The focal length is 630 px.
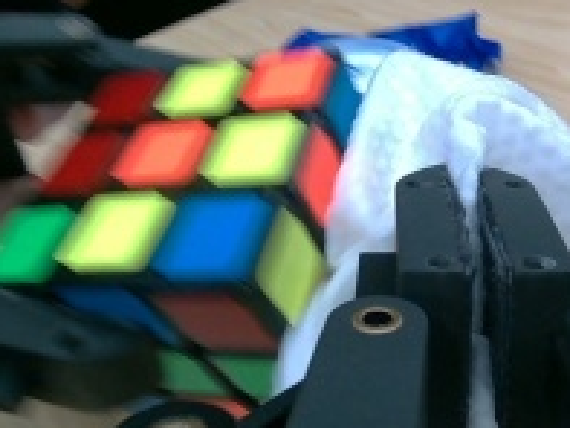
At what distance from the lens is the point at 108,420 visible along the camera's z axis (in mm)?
243

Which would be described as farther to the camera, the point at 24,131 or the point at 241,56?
the point at 241,56

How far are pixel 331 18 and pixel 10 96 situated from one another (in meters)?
0.368

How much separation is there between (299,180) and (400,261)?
1.49 inches

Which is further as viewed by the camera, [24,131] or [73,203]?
[24,131]

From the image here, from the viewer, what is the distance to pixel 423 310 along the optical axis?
72 millimetres

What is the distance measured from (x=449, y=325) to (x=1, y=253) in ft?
0.256

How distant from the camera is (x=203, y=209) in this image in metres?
0.106

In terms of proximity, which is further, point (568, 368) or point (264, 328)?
point (264, 328)

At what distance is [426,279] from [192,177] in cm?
5.4

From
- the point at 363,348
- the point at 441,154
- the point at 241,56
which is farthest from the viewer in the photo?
the point at 241,56

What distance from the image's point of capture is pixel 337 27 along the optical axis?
0.474 m

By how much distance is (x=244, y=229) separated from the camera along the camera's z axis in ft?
0.329

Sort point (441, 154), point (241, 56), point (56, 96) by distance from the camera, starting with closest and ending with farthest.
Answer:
point (441, 154)
point (56, 96)
point (241, 56)

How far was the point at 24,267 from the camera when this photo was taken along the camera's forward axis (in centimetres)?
11.0

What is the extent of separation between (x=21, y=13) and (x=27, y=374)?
93 millimetres

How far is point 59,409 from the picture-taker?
0.253 metres

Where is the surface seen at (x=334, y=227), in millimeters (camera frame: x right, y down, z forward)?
(8, 2, 100)

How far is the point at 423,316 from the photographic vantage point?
6.5 cm

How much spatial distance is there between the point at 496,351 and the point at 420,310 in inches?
0.72

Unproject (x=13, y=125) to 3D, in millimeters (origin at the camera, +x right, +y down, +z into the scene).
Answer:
(-66, -22, 171)

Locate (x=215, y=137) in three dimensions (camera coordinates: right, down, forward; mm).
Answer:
(-12, -14, 119)

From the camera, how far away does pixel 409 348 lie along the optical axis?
0.061 metres
